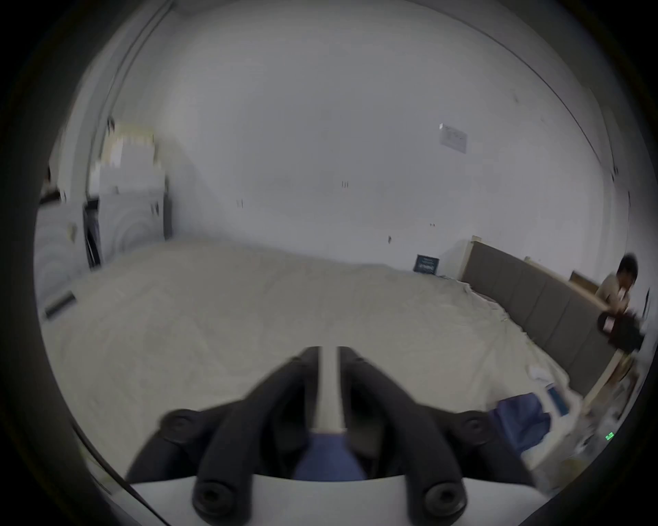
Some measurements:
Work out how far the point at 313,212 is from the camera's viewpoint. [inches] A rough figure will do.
45

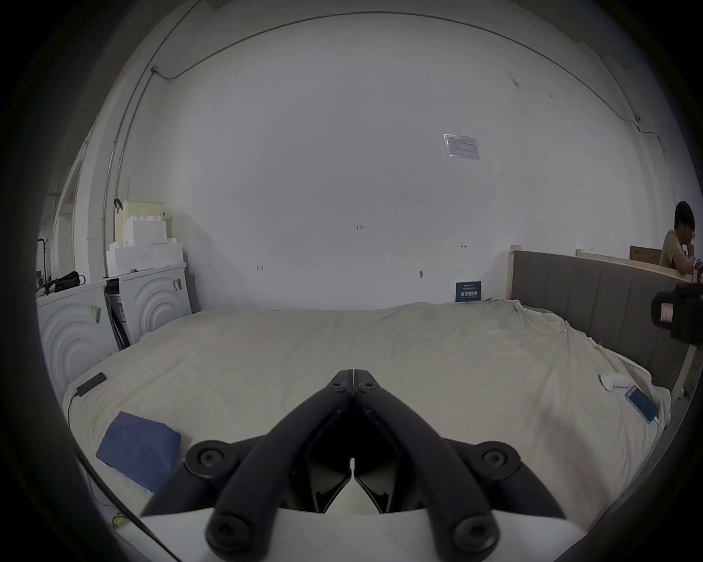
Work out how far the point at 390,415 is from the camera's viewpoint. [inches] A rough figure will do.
3

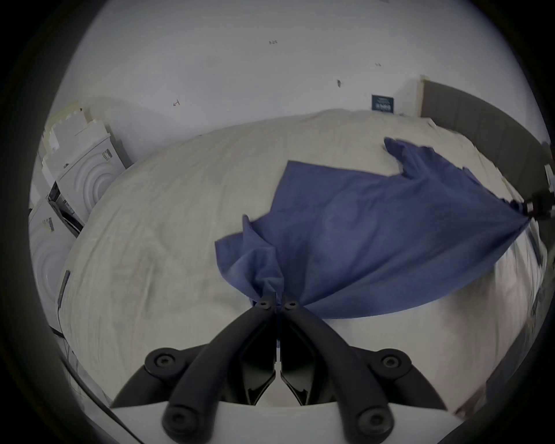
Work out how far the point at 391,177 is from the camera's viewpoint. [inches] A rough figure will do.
11

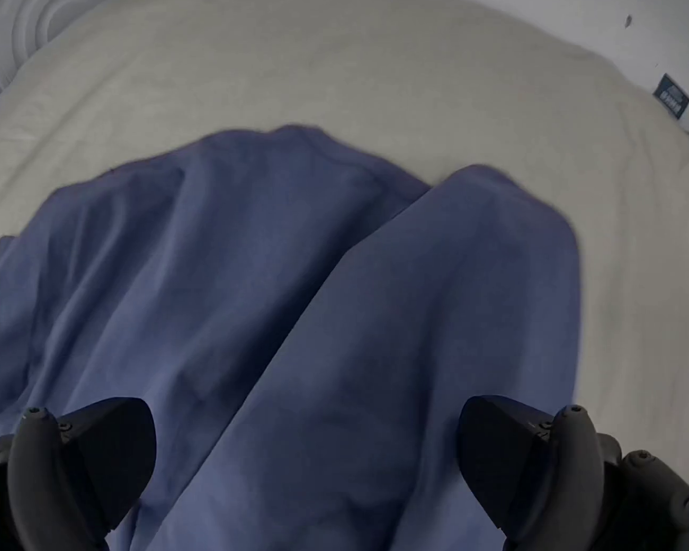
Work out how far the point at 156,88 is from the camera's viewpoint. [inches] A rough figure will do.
9

